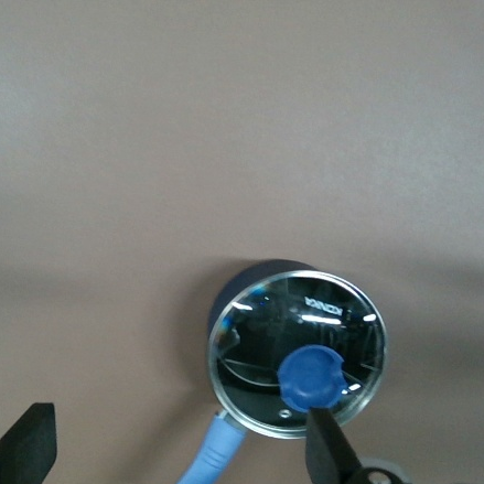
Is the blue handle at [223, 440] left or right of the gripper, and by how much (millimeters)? right: 24
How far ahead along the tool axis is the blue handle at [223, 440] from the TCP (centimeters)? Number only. 24.7
